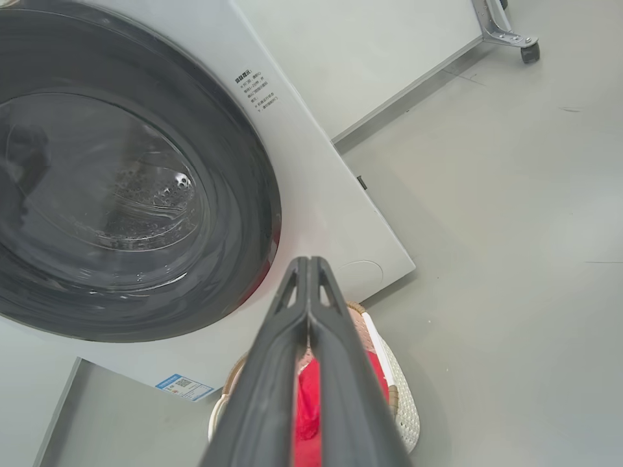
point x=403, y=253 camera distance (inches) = 22
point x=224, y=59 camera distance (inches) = 14
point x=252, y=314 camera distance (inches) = 22
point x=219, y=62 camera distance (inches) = 14
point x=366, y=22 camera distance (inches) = 34
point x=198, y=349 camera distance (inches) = 24
